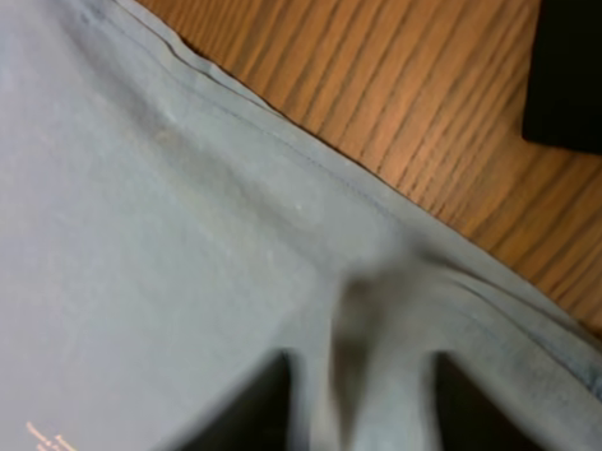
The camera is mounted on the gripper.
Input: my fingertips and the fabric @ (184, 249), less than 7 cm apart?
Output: No.
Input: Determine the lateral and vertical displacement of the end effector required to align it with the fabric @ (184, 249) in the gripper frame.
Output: 8.9 cm left / 2.8 cm down.
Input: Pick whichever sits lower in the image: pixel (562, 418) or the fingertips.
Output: Pixel (562, 418).
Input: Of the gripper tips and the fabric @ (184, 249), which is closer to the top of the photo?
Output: The fabric @ (184, 249).
